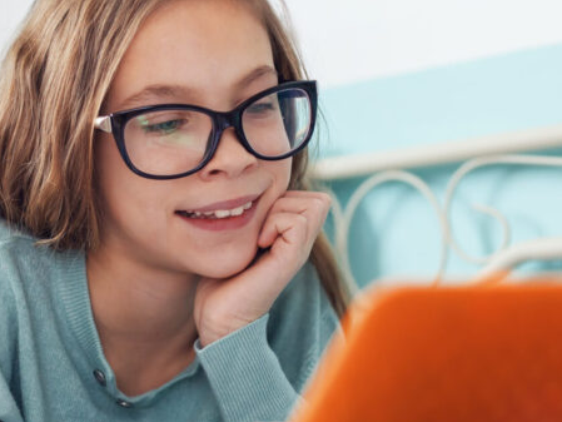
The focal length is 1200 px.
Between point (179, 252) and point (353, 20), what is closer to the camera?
point (179, 252)

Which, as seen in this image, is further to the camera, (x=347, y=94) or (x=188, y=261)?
(x=347, y=94)

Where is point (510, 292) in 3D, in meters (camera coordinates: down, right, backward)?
(0.03, 0.09, -0.48)

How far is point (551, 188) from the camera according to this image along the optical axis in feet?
4.65

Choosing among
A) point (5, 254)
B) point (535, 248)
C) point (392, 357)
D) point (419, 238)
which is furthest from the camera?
point (419, 238)

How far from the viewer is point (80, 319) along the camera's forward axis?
1.04 metres

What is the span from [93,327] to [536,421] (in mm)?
569

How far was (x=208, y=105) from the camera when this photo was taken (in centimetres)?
100

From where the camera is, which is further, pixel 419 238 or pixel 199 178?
pixel 419 238

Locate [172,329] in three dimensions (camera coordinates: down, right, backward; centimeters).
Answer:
(11, -10, -112)

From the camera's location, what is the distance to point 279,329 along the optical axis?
3.89 feet

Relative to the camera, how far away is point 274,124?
3.42 feet

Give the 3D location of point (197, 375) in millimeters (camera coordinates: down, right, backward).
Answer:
(153, -79, -1121)

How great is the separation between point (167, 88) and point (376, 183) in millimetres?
586

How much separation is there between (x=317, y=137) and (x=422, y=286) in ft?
3.13

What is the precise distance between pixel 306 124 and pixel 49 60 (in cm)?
24

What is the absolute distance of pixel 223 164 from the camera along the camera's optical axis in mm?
990

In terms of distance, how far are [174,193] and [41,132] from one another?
0.14 meters

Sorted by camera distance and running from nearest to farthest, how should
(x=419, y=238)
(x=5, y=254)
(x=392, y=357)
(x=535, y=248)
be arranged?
(x=392, y=357)
(x=5, y=254)
(x=535, y=248)
(x=419, y=238)

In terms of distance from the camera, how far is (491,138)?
141 centimetres

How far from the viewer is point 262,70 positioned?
1040 mm

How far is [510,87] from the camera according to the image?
4.77 feet

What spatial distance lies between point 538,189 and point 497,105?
12 centimetres
